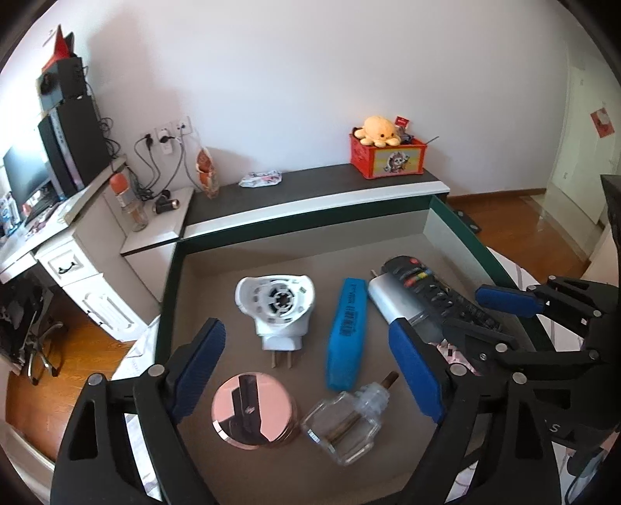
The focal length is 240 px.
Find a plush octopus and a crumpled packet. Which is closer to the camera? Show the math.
Plush octopus: pixel (378, 130), depth ≈ 88.9 cm
Crumpled packet: pixel (260, 179), depth ≈ 104.8 cm
Compare the depths: 88.9 < 104.8
Answer: plush octopus
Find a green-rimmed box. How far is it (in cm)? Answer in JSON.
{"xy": [171, 272], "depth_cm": 18.6}
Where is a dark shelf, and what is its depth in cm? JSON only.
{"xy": [311, 187], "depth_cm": 99.9}
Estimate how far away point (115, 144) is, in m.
0.784
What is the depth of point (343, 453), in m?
0.118
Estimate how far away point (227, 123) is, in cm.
91.2
